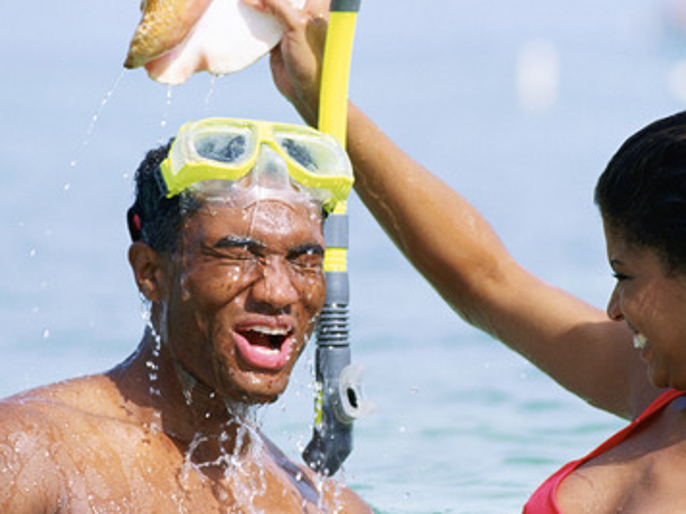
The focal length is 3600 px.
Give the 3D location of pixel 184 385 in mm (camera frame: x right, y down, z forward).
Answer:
(-353, 287, 8039)

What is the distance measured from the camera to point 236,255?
7667 mm

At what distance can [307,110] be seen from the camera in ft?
28.7

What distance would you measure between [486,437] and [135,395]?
749 centimetres

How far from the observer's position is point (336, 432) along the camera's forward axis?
831 cm

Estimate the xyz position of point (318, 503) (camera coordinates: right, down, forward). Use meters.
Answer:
(-0.06, 0.59, 8.69)

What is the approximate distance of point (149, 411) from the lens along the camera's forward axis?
26.4 ft

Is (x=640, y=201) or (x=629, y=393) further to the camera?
(x=629, y=393)

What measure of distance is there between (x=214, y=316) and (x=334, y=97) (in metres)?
0.81

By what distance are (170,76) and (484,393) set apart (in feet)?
32.4

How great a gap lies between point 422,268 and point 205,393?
1.25 m

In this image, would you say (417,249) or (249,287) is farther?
(417,249)

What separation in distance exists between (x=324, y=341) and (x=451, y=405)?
9.17 metres

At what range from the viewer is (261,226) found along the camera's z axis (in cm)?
773

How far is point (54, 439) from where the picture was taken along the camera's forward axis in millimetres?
7514

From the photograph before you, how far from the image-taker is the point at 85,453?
25.1ft

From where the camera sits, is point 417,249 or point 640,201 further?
point 417,249

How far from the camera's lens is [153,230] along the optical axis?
793 cm

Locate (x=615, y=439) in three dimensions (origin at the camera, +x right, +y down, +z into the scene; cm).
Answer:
(62, 41, 812)

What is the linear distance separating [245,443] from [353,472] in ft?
18.9

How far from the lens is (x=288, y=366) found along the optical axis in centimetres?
774
